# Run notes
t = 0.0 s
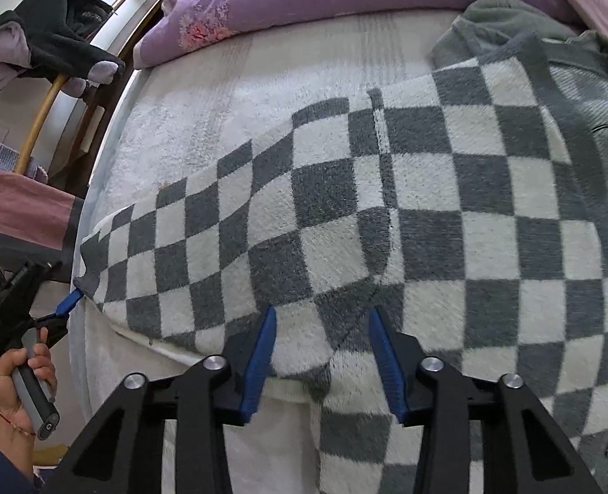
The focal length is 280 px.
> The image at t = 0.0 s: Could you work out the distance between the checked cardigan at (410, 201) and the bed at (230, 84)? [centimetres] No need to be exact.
33
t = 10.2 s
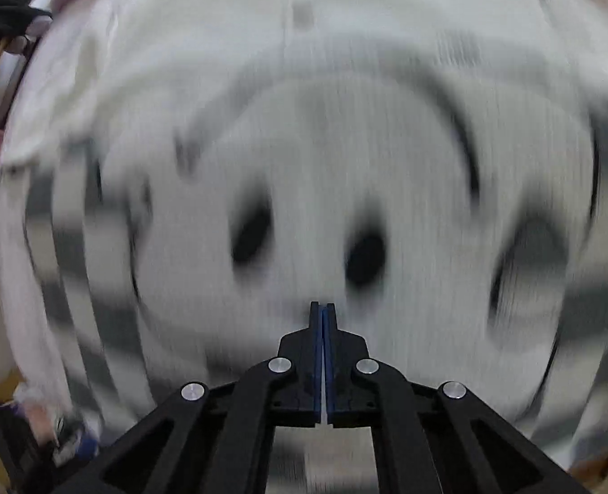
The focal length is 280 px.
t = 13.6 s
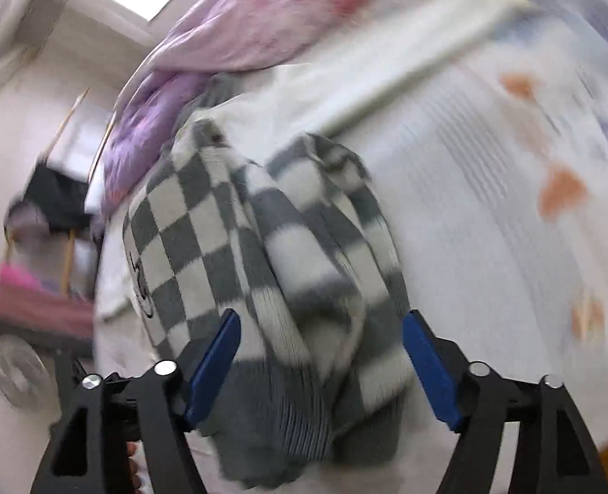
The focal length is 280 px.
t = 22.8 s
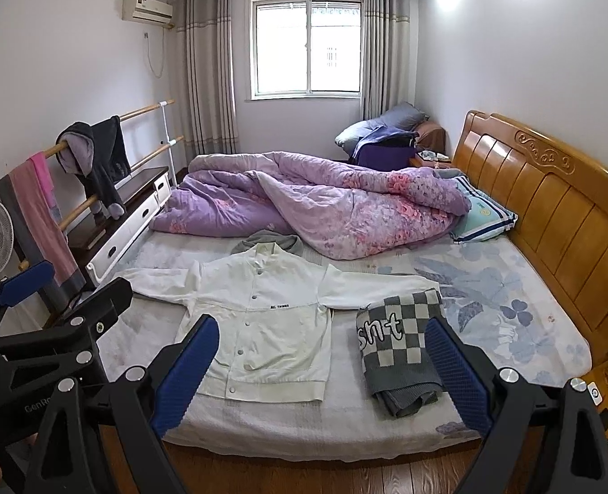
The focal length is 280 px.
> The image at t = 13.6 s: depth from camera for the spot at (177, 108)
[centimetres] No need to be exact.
70
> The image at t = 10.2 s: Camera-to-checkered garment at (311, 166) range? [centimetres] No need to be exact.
13
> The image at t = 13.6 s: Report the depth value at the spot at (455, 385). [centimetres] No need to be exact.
6
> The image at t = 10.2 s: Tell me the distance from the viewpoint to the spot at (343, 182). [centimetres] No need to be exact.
12
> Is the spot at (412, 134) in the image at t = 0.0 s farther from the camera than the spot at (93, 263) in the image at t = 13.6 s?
Nope.
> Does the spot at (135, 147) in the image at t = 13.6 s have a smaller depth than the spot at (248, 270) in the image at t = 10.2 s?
Nope.
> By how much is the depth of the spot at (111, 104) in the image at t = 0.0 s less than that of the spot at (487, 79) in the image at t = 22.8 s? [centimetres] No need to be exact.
55
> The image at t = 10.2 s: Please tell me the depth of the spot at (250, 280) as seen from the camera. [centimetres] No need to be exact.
14
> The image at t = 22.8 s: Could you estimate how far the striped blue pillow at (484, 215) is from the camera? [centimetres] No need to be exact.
130
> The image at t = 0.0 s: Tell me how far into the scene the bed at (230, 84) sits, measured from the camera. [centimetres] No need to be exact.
36
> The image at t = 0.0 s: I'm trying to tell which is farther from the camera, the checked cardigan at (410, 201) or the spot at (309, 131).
spot at (309, 131)
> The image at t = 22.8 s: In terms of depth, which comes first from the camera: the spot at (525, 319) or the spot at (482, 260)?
spot at (525, 319)
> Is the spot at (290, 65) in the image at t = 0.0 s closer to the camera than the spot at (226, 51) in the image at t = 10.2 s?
Nope.
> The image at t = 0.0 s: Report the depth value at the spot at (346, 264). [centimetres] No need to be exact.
19
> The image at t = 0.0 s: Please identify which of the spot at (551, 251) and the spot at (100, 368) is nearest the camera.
spot at (551, 251)
